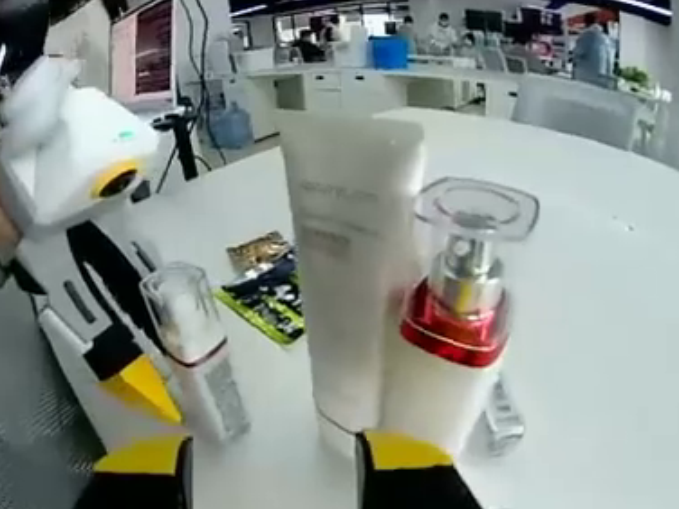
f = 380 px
- Compare the depth of the red-collared pump bottle near (452,340) and point (387,76); which is closer to the camera? Answer in a sentence.
- The red-collared pump bottle near (452,340) is closest.
- What's the straight distance from the red-collared pump bottle near (452,340) over to point (517,425) in metres? Tell me briefly.
- Estimated: 0.121 metres.
- how far away is point (197,44) from point (513,259)
In metres, please. Answer in a sentence.
- My estimate is 4.202 metres.
